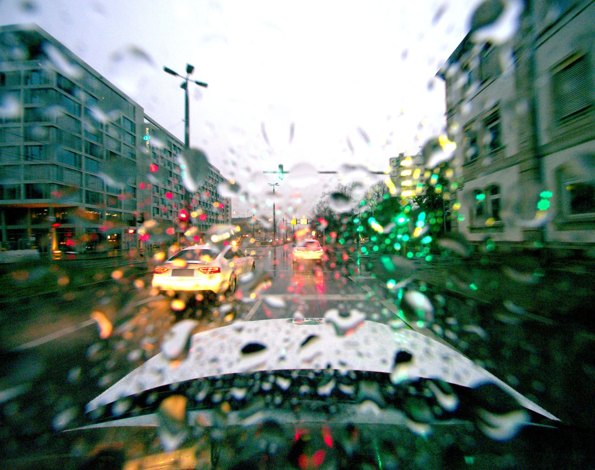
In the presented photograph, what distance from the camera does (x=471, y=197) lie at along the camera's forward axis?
12788 millimetres

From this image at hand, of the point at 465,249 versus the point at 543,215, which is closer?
the point at 543,215

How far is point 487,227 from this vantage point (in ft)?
38.1

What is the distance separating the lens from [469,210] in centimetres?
1298

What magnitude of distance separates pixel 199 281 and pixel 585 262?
12.4 meters

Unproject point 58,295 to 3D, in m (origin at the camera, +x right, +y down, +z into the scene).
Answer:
(-6.79, 1.71, 6.23)

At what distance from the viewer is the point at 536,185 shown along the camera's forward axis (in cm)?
914

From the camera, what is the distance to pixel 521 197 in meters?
9.67

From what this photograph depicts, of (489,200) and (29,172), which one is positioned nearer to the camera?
(489,200)

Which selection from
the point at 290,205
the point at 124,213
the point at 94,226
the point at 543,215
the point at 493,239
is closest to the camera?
the point at 543,215

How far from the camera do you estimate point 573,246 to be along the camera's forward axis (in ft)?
26.4

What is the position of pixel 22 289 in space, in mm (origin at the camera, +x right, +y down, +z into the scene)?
(-8197, 1605, 6529)

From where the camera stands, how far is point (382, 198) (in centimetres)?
1267

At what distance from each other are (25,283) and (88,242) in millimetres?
38762

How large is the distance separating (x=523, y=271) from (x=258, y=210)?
1609 inches

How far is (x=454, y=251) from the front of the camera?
14201 mm

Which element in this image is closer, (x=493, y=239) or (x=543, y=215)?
(x=543, y=215)

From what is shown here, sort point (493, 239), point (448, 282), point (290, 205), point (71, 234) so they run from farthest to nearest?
point (290, 205) → point (71, 234) → point (493, 239) → point (448, 282)

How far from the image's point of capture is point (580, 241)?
788cm

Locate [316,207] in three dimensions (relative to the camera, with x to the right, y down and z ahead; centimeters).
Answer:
(442, -769, 6525)

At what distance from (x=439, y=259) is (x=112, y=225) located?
192ft

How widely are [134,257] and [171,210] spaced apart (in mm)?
50870

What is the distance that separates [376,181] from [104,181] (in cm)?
5523
